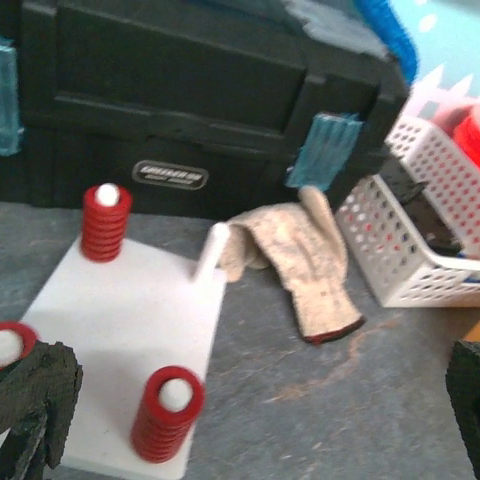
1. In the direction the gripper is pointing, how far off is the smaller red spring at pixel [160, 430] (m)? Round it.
0.06
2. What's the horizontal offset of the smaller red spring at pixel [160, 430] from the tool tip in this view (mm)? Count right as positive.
-51
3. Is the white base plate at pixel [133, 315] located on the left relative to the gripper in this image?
yep
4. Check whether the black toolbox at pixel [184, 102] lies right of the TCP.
nope
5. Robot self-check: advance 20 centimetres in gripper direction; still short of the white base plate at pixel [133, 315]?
nope
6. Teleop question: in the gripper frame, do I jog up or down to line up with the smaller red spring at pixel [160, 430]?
down
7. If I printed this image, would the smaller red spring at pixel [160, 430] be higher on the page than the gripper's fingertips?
nope
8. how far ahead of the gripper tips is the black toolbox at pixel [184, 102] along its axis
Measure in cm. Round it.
23
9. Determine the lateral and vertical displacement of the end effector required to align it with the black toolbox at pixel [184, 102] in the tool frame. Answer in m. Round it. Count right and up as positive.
-0.06, 0.04
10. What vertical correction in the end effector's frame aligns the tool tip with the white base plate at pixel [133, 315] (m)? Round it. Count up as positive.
-0.09
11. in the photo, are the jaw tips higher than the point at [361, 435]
yep
